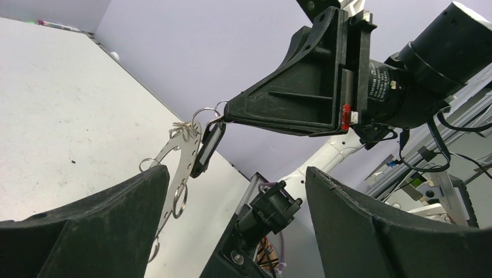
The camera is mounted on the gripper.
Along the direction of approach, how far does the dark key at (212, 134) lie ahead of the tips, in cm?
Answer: 3.7
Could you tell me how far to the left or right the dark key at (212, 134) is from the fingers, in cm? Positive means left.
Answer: 1.8
